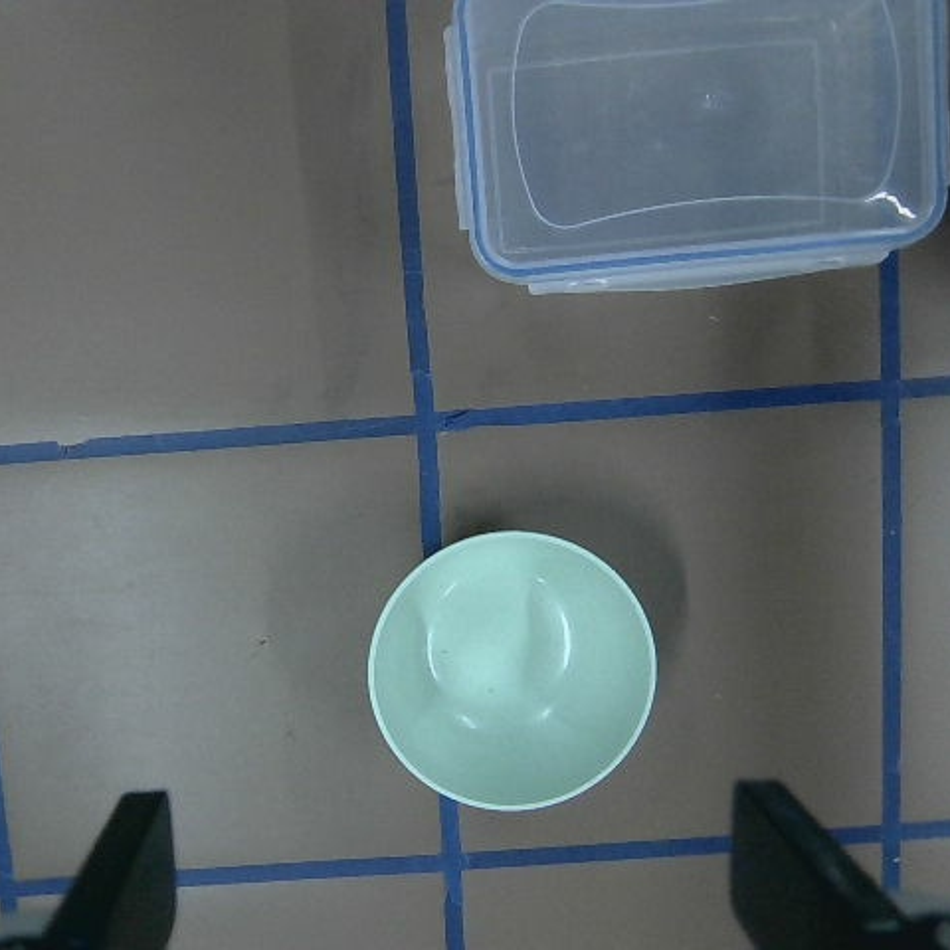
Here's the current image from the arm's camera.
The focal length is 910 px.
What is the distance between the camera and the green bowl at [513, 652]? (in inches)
18.9 inches

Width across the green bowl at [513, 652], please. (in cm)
13.6 centimeters

